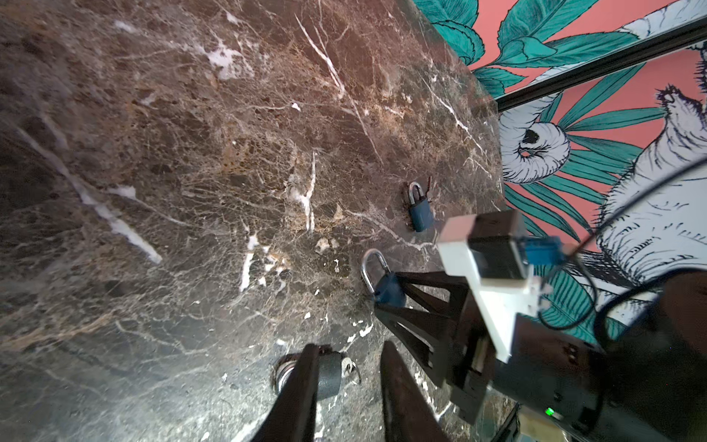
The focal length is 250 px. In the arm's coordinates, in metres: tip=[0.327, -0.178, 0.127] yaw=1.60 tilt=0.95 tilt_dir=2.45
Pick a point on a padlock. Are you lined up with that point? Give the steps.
Padlock: at (421, 212)
Spot straight below the gripper: (232, 314)
Gap right in the picture ≈ 0.231 m
Gap up in the picture ≈ 0.096 m
Picture right, in the arm's axes = (cos(yaw), sin(yaw)) = (cos(1.60), sin(1.60)) = (-0.029, 1.000)
Picture up, in the arm's axes = (-sin(yaw), cos(yaw)) = (-1.000, -0.029)
Move = gap right × picture right + gap up × picture up = 0.231 × (-0.029, 1.000) + 0.096 × (-1.000, -0.029) = (-0.103, 0.228) m
Target = tip + move = (0.327, -0.178) + (-0.103, 0.228) = (0.224, 0.050) m
Length of the move = √((-0.103)² + 0.228²) = 0.250 m
Lined up (within 0.02 m)? 0.250 ≥ 0.02, so no
